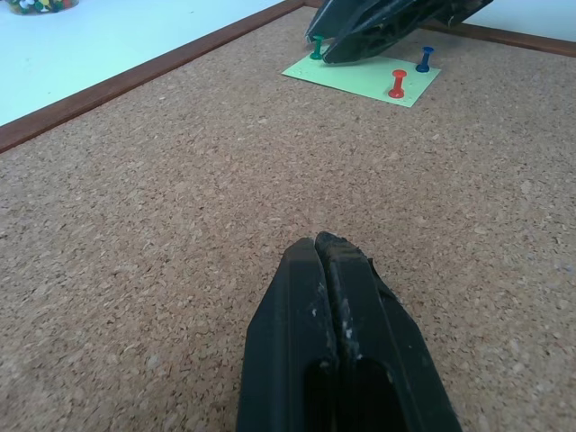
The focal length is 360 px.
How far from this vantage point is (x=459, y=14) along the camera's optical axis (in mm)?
207

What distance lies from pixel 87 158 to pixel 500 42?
0.249 m

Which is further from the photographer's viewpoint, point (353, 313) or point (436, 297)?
point (436, 297)

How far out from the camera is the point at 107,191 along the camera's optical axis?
13.2 centimetres

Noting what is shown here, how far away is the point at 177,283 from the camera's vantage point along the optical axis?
0.343ft

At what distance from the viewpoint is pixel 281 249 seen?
0.370 ft

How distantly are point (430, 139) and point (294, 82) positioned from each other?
8.1cm

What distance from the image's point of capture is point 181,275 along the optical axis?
106mm

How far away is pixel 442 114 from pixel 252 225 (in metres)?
0.110

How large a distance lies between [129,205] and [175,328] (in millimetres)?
54

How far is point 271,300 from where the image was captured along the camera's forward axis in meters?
0.076

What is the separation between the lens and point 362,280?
7.4 centimetres

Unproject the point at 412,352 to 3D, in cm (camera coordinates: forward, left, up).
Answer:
(6.2, -2.2, -2.4)

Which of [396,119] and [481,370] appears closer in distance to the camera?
[481,370]

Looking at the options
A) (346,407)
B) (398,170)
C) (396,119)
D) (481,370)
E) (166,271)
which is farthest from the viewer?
(396,119)

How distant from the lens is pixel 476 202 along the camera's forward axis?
126 mm

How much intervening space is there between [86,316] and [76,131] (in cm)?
10.2

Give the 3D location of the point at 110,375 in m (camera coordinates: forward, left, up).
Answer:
(0.087, 0.044, -0.039)

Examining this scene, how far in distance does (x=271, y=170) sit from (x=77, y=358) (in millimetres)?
88

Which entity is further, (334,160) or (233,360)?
(334,160)

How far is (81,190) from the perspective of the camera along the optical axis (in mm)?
133

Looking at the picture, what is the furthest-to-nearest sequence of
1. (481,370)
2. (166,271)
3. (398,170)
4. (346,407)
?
(398,170) → (166,271) → (481,370) → (346,407)

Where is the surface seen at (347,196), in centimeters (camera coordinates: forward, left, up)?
(12.9, -2.2, 0.8)
